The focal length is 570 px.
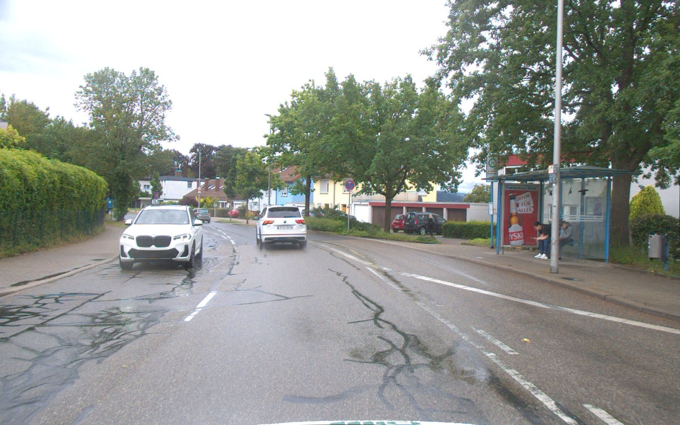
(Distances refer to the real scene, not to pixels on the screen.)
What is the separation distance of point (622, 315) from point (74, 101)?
155 feet

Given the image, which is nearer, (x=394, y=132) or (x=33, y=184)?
(x=33, y=184)

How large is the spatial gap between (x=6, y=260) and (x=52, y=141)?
40.4 m

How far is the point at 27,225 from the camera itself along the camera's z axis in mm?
18834

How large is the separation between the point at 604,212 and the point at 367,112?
68.6 ft

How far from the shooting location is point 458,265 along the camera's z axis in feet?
50.4

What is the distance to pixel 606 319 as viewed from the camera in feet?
25.8

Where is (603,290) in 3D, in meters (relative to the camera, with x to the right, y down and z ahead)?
(4.46, 1.34, 9.89)

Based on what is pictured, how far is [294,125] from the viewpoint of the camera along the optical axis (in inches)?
1578

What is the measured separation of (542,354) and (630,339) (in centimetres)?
138

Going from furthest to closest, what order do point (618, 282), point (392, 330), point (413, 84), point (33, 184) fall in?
point (413, 84) > point (33, 184) > point (618, 282) > point (392, 330)

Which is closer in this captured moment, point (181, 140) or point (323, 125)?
point (323, 125)

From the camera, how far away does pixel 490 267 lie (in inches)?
575

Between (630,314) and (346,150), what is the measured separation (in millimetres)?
25935

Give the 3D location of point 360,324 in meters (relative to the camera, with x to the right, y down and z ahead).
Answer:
(0.20, 1.48, 7.70)

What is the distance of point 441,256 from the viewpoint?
17.7m

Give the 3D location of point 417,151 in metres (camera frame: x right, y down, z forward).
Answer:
(3.93, -3.00, 31.28)

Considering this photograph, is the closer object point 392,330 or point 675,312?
point 392,330

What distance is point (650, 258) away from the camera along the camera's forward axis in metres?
15.2

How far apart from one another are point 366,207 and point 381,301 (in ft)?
159

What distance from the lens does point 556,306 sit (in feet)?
29.5

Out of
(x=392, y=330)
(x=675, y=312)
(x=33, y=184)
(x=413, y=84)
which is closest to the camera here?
(x=392, y=330)

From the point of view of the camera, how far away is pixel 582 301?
932 cm
